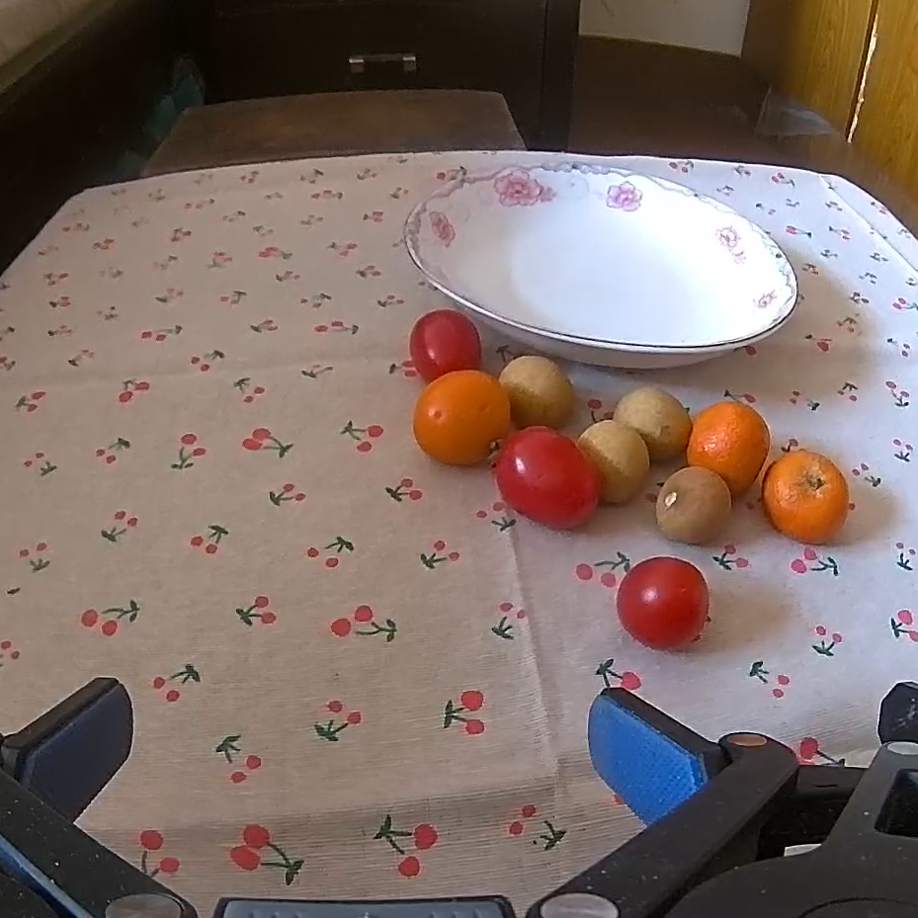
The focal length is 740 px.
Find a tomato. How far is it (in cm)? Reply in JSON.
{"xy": [545, 477], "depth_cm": 23.1}
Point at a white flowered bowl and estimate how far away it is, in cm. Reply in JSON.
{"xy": [590, 264], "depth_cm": 34.6}
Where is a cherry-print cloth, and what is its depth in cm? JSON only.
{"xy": [156, 468], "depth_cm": 27.0}
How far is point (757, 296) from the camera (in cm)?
30.1
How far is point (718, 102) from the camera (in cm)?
119.1
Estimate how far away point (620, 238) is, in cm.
35.9
